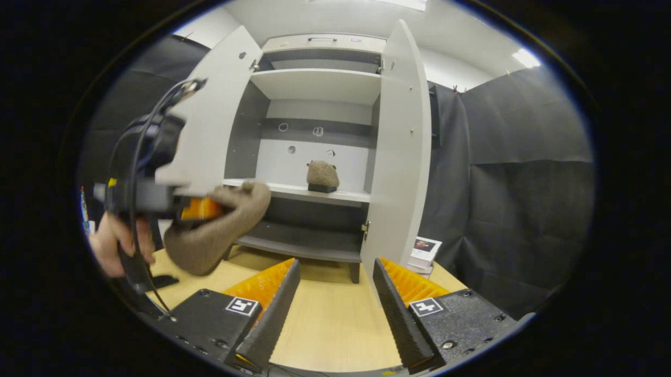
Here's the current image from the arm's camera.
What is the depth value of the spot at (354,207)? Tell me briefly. Maybe 27.9 inches.
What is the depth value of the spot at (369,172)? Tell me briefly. Maybe 24.6 inches.
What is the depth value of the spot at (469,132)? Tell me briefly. Maybe 34.7 inches.
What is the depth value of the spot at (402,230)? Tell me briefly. Maybe 9.0 inches.
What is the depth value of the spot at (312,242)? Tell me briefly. Maybe 20.6 inches.
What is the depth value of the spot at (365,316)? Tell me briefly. Maybe 12.0 inches.
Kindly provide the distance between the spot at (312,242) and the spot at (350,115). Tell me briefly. Roughly 23.9 inches.
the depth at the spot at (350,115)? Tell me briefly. The spot at (350,115) sits about 27.7 inches away.
